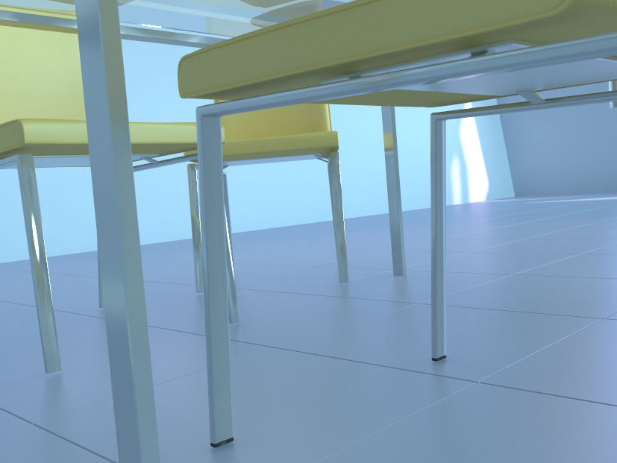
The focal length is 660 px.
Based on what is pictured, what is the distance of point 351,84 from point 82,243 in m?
3.23

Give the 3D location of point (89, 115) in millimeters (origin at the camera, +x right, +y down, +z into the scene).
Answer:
(-152, -80, 454)

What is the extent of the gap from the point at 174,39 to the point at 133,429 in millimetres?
920

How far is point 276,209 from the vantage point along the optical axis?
4352mm

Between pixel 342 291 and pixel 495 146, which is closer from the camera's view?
pixel 342 291

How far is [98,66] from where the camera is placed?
44 centimetres

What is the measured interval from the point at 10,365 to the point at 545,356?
2.66ft

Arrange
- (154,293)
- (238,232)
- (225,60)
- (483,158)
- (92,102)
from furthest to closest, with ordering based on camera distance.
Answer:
(483,158) → (238,232) → (154,293) → (225,60) → (92,102)

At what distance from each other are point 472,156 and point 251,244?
132 inches

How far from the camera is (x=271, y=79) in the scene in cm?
53

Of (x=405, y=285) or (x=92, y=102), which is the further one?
(x=405, y=285)

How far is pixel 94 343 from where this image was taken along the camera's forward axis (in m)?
1.17

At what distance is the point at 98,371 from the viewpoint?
3.19 feet

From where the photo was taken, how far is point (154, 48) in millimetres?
3746

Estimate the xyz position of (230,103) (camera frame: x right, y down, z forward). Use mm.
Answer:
(-67, -111, 570)

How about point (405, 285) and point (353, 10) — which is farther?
point (405, 285)

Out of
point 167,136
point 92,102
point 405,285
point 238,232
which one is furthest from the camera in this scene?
point 238,232

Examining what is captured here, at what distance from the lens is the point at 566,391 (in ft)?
2.41

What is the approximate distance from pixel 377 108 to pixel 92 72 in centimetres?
471

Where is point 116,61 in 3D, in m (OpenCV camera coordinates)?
(-0.13, -0.11, 0.44)

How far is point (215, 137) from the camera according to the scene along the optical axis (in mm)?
616

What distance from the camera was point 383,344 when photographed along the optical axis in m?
1.01

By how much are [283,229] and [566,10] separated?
3.75 m
